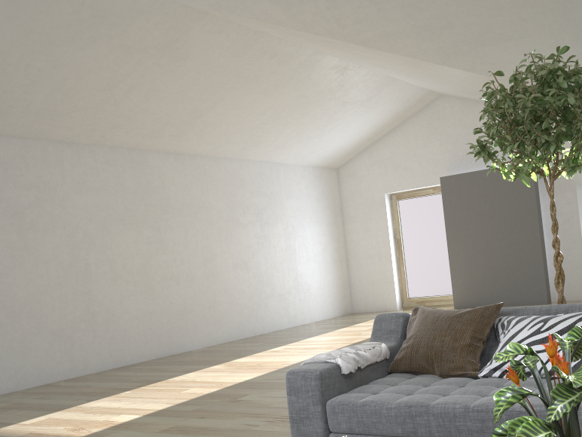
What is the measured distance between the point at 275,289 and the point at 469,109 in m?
4.44

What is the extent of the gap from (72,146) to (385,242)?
5.87 meters

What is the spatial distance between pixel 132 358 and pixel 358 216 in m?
5.36

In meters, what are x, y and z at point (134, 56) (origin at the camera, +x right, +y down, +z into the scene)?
(-1.62, -1.69, 7.33)

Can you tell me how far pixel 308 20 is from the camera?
6664 millimetres

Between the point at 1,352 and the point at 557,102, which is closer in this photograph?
the point at 557,102

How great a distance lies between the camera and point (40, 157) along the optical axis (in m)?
8.09

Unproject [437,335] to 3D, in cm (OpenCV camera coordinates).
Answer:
(71, 57, 318)

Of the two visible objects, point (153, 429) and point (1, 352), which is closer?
point (153, 429)

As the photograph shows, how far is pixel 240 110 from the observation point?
9.26 metres

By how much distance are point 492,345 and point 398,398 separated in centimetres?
69

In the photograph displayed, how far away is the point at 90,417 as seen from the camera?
5.40 meters

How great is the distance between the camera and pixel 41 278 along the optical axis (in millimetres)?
7886

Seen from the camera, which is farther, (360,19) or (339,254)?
(339,254)

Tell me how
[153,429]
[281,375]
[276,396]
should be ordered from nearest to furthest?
[153,429]
[276,396]
[281,375]

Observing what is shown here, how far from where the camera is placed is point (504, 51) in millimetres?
6598

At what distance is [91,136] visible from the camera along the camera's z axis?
847 cm

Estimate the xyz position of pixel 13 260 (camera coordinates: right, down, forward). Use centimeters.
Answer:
(-299, 46, 767)

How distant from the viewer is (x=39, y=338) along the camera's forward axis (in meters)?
7.76

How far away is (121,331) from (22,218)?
1.82 m

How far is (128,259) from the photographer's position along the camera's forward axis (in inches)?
347

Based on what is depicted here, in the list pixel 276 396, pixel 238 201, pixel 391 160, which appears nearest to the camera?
pixel 276 396

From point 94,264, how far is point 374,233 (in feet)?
18.1
